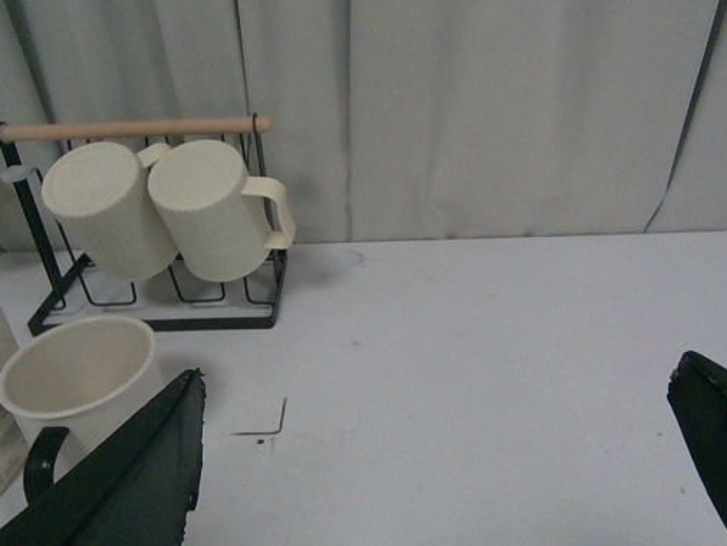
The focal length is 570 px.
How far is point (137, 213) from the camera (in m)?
0.441
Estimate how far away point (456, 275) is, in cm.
60.2
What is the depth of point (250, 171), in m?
0.549
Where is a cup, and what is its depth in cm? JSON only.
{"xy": [206, 197], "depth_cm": 42.7}
